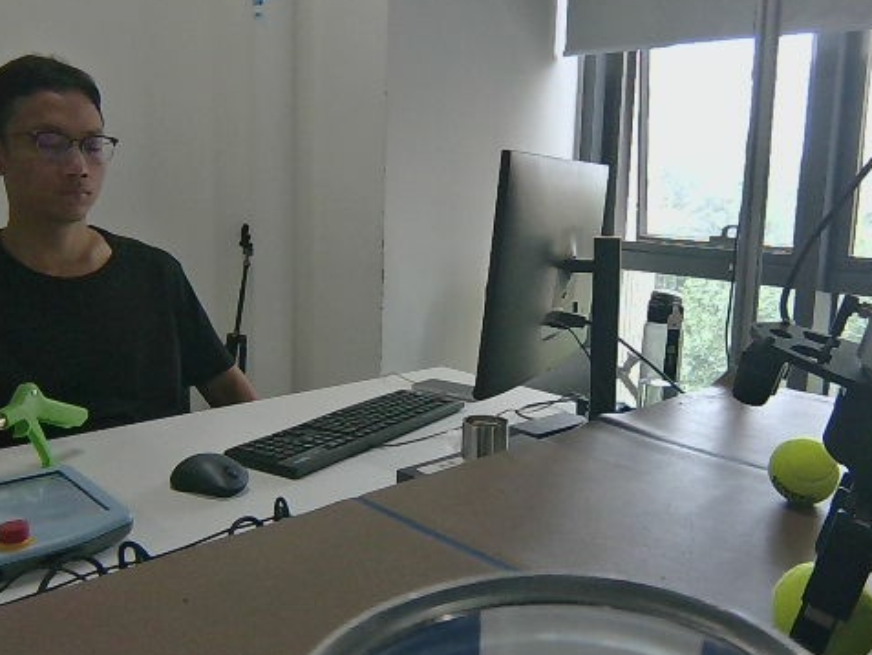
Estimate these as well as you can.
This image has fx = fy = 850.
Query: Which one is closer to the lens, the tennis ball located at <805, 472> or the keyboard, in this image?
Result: the tennis ball
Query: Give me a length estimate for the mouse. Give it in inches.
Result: 3.7in
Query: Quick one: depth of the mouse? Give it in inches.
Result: 43.3in
